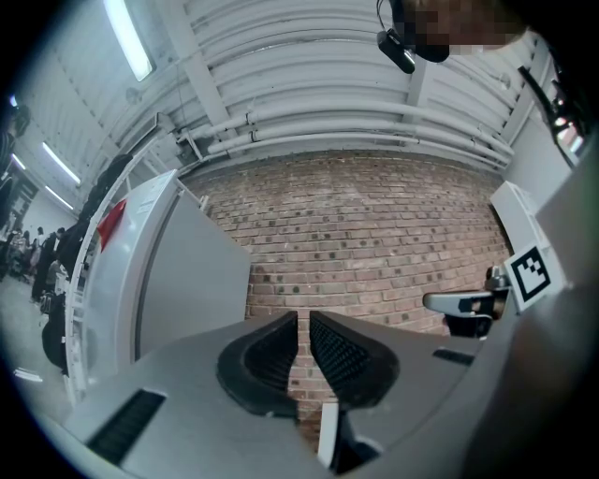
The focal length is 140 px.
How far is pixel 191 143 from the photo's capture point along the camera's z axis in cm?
102.6

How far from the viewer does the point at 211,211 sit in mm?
1042

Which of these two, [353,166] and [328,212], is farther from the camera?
[353,166]

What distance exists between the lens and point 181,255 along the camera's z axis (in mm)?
306

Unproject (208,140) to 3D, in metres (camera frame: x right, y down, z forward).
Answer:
(-0.970, -1.035, 1.135)

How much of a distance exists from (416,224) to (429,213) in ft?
0.563

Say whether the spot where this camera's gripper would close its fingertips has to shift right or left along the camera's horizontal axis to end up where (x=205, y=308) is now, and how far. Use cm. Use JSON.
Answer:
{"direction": "left", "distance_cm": 31.0}

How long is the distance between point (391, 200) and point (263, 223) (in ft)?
2.914

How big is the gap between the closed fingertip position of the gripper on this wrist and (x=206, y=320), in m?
0.448

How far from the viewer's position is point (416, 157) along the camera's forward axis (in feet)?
3.421

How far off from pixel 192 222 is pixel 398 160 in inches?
60.92

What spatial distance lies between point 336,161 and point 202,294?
1.275m

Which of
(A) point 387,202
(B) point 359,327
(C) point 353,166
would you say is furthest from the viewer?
(C) point 353,166

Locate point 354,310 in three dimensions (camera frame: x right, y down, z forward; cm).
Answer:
(25.6, 34.1, 61.1)

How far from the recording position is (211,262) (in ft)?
1.388

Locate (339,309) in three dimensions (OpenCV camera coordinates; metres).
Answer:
(0.184, 0.337, 0.625)

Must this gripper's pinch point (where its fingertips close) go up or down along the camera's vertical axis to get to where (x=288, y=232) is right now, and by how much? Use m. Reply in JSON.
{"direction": "up", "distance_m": 0.095}

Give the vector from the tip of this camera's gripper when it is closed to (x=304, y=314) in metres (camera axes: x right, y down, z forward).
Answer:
(0.010, 0.314, 0.526)

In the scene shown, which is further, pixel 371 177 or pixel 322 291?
pixel 371 177

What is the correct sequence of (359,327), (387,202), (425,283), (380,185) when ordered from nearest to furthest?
1. (359,327)
2. (425,283)
3. (387,202)
4. (380,185)

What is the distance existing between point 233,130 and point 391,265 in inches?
64.46

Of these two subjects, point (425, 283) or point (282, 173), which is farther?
point (282, 173)

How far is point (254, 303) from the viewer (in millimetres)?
689

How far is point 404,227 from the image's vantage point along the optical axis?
2.479 ft

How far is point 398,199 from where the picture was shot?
2.789 ft

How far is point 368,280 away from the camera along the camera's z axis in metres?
0.664

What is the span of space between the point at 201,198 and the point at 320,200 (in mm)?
954
